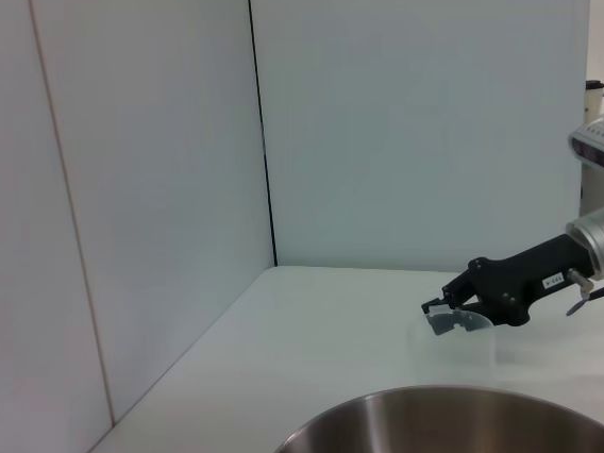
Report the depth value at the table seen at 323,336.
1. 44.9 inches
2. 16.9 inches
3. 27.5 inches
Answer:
3
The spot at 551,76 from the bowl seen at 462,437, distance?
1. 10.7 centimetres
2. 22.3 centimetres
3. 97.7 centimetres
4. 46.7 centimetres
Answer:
4
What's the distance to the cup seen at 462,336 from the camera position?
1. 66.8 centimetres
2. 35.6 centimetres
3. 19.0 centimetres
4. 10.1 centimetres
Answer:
1
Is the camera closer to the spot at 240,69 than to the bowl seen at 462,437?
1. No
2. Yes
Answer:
1
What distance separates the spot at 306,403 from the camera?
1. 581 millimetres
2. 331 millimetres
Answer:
1
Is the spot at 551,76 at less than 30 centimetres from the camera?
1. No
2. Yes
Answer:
1
